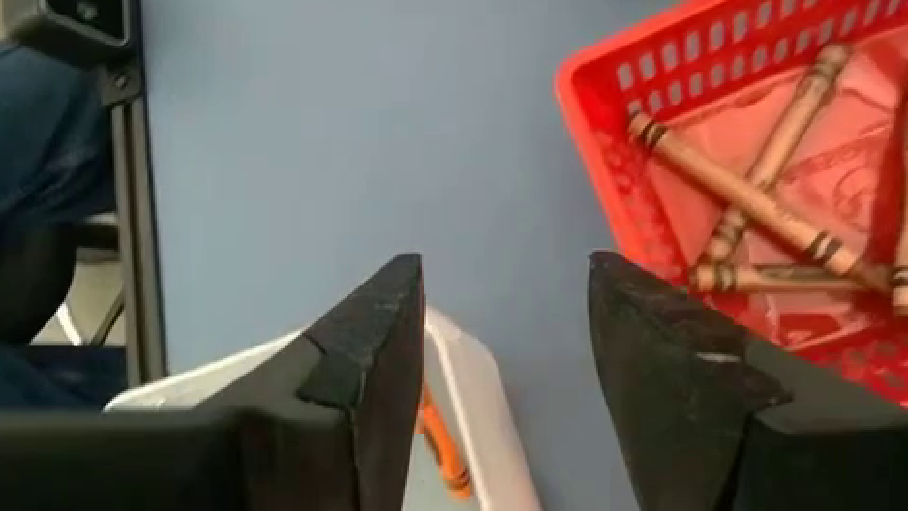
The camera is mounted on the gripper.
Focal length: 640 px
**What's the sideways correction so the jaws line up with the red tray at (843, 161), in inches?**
right: 4.5 inches

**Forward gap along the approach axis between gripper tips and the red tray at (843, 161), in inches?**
3.7 inches

